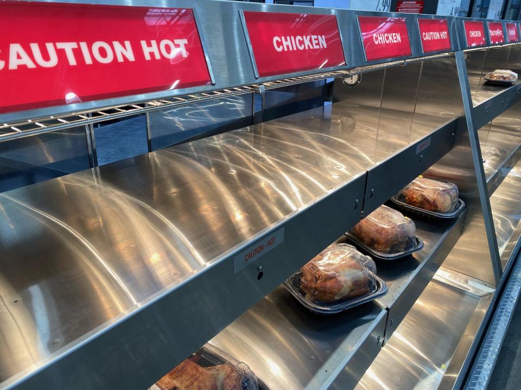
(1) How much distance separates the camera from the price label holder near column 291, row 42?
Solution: 1.27 meters
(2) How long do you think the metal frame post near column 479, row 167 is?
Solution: 0.88 meters
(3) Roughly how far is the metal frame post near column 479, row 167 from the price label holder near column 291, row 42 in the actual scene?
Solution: 1.12 meters
